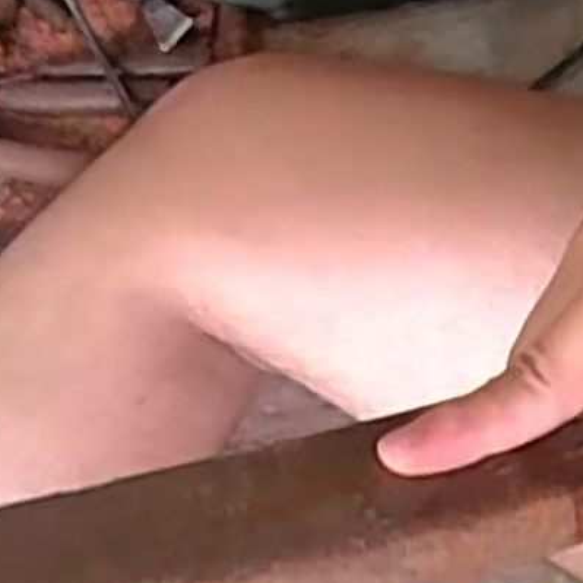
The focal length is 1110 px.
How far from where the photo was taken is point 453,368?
0.438 meters

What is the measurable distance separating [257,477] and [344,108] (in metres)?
0.218

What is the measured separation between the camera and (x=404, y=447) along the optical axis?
0.267 meters

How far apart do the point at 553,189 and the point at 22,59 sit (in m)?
0.371

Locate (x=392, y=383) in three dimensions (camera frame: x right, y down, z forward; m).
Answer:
(0.041, 0.037, 0.451)

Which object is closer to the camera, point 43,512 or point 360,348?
point 43,512

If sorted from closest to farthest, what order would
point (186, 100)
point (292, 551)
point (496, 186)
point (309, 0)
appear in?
1. point (292, 551)
2. point (496, 186)
3. point (186, 100)
4. point (309, 0)

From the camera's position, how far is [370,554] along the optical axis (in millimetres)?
258

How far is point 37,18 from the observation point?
2.212 feet

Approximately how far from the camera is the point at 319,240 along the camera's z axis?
44.3 cm

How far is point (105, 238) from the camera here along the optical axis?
0.459 m

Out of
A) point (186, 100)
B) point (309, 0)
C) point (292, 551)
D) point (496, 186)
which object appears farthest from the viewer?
point (309, 0)

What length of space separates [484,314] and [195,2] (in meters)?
0.343

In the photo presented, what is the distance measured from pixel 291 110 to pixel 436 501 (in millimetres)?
230

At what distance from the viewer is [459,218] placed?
0.430 m

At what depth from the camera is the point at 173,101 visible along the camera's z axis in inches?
19.89

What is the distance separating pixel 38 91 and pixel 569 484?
46.8 cm

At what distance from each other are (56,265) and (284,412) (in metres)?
0.174

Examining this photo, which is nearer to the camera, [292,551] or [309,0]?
[292,551]

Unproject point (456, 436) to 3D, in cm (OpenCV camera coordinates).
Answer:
(3.9, 3.4, 26.5)

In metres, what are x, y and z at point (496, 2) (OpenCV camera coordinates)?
(0.131, -0.186, 0.704)

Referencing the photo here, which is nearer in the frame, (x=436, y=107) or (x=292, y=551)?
(x=292, y=551)

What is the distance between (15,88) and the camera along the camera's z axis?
65.0 centimetres
